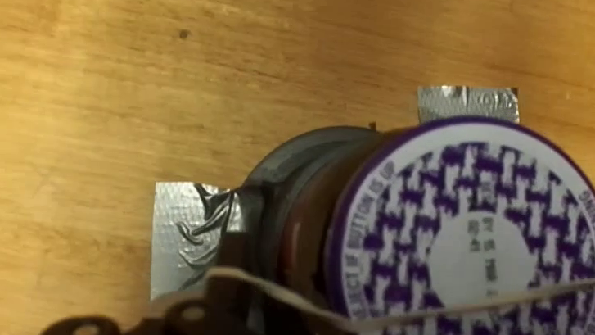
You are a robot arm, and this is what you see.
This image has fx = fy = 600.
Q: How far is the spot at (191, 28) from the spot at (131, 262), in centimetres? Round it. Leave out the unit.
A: 10
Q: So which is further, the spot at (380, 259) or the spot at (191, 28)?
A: spot at (191, 28)
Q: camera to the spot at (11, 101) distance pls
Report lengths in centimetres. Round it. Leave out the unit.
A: 25
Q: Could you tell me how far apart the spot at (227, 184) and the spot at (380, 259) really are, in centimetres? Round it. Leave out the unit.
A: 14
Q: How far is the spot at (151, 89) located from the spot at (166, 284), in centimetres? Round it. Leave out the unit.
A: 8
